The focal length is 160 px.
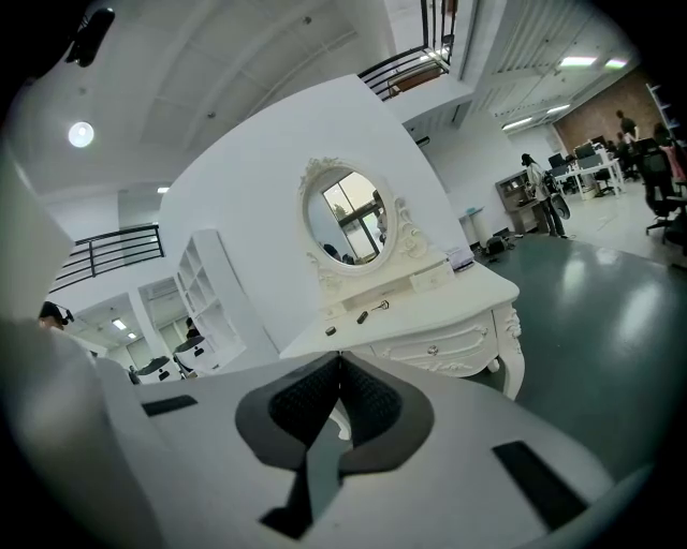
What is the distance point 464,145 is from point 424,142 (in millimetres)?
918

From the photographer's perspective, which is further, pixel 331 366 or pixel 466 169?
pixel 466 169

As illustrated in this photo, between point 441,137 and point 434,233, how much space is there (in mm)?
3177

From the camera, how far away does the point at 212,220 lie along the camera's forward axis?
134.8cm

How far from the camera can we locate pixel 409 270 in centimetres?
68.2

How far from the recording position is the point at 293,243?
1.054 m

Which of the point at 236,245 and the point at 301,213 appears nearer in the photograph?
the point at 301,213

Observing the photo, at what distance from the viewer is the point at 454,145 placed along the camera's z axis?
2.203 m

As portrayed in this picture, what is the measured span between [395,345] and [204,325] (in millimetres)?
2091

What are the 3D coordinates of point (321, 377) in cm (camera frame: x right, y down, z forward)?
(-1.2, 6.3, 8.6)

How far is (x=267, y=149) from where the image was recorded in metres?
0.926

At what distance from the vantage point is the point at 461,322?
0.370 metres

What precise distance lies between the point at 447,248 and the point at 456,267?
0.165 metres

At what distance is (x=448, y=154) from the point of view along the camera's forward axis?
2.323 metres

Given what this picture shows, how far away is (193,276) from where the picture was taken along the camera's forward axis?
138.8 centimetres

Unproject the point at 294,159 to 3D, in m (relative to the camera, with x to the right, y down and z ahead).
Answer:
(-0.291, -0.712, 0.874)

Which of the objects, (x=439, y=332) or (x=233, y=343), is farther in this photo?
(x=233, y=343)
